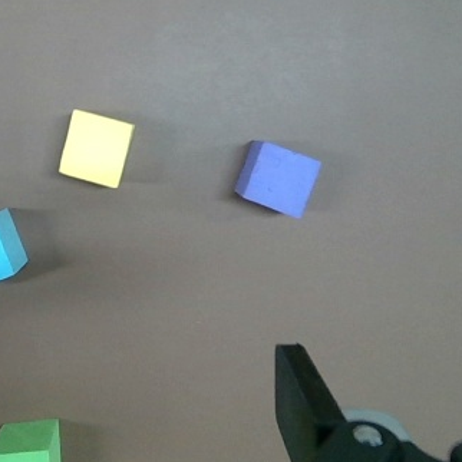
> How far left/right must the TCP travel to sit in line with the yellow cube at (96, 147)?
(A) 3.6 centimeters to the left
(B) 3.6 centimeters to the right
A
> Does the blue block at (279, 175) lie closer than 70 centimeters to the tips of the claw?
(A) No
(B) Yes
B
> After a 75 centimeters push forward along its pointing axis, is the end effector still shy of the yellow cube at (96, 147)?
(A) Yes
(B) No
B
